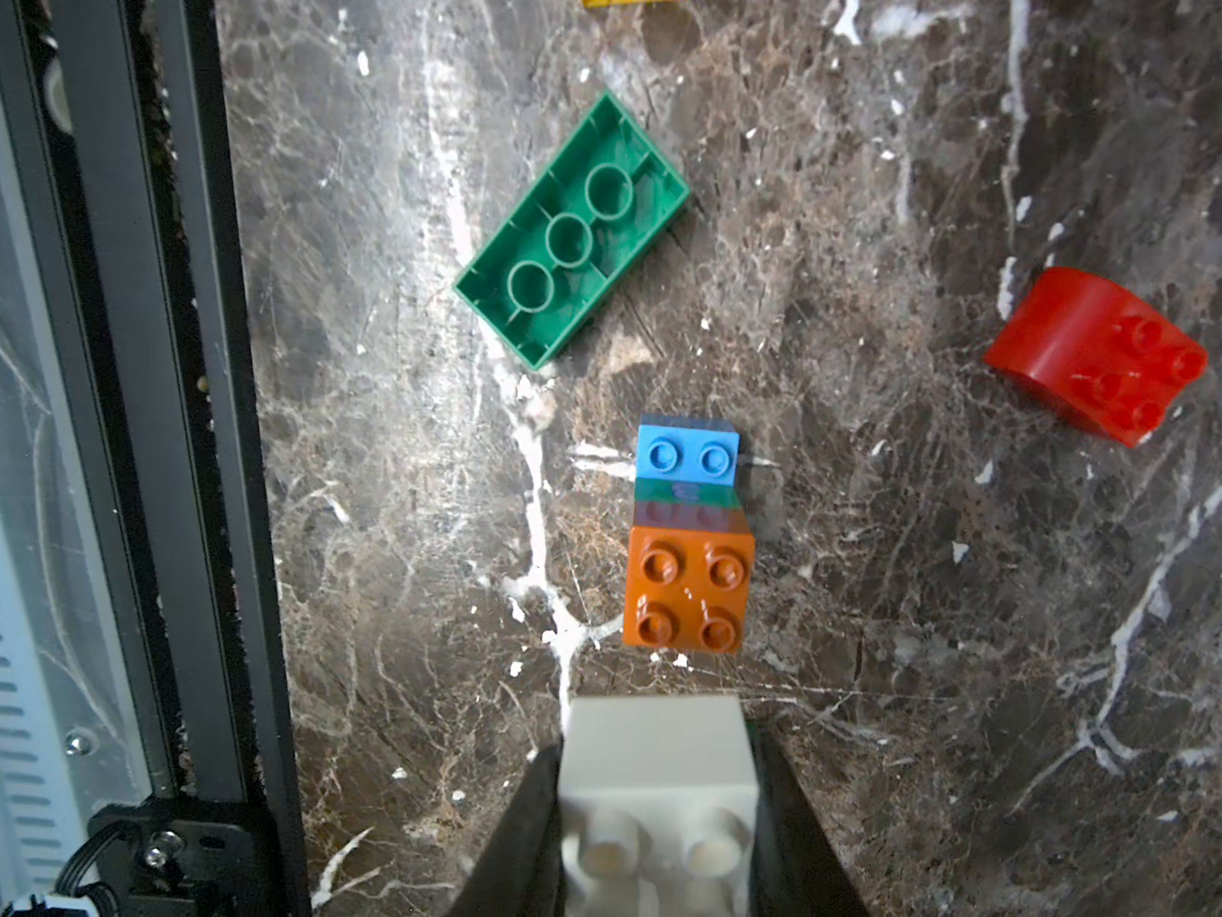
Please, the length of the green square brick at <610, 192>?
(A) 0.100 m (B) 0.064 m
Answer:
B
